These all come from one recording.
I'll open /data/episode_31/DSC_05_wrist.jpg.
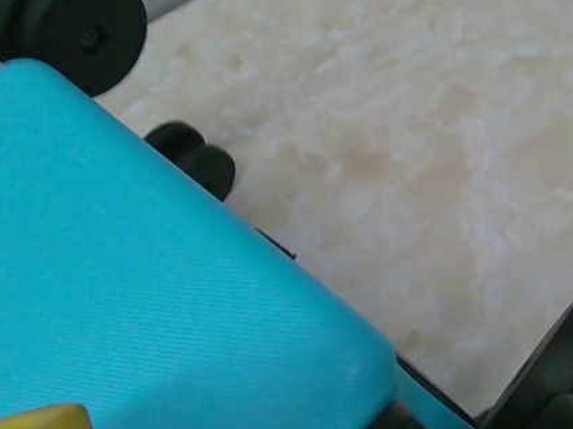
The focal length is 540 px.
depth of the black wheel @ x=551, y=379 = 5.6 in.
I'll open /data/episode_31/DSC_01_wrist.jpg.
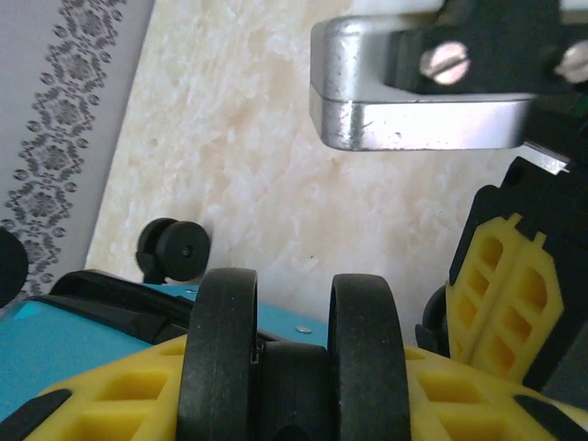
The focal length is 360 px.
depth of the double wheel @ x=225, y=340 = 2.7 in.
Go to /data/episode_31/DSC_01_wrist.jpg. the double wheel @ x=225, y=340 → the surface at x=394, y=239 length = 8.6 in.
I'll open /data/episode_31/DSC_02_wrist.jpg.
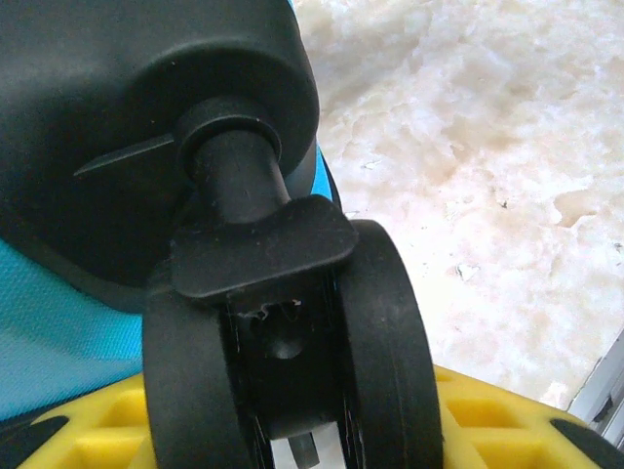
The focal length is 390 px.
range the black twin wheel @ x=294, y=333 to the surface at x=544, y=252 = 11.3 in.
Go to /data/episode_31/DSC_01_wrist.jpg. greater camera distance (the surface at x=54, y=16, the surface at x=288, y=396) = The surface at x=54, y=16.
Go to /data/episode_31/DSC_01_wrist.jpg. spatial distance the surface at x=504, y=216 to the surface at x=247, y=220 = 10.3 in.
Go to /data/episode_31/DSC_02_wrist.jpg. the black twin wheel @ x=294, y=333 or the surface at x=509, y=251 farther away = The surface at x=509, y=251.
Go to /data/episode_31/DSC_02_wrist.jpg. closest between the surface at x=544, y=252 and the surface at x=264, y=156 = The surface at x=264, y=156.
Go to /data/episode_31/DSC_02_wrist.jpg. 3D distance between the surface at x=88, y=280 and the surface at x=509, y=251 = 11.2 in.
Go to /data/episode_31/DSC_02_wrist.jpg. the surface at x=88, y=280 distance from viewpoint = 3.9 in.
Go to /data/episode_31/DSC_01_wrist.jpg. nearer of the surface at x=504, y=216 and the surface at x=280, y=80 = The surface at x=504, y=216.
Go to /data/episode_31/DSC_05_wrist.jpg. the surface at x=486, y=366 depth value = 12.2 in.
